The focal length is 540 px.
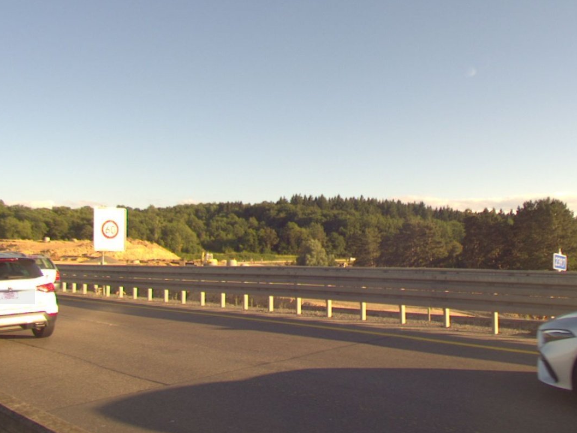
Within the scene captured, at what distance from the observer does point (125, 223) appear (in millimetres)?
21845

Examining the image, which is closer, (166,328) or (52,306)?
(52,306)

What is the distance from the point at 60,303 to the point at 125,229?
14.1 meters

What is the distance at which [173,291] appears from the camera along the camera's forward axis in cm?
1674

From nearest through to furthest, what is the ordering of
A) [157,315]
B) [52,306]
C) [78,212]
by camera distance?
1. [52,306]
2. [157,315]
3. [78,212]

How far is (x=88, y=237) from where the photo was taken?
68.8 feet

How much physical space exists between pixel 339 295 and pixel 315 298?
0.74 m

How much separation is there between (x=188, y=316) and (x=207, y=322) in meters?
1.82

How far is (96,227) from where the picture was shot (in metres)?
21.2

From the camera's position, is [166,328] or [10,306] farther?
[166,328]

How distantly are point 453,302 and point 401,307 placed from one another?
3.70ft

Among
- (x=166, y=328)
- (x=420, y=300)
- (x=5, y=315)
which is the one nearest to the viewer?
(x=5, y=315)

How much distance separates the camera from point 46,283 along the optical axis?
793cm

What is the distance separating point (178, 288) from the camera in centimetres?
1644

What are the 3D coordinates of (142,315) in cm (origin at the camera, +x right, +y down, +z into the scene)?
(-376, 251, 1440)

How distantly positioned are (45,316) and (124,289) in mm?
13772

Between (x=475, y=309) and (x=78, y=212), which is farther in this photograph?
(x=78, y=212)

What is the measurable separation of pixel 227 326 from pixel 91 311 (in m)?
3.84

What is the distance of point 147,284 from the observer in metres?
17.8

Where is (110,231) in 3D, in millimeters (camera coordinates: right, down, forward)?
(-6806, 566, 21514)

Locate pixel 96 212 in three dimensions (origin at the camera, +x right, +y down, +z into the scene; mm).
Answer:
(-7358, -127, 21669)

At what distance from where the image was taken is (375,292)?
1109 centimetres

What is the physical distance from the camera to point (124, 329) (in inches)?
454
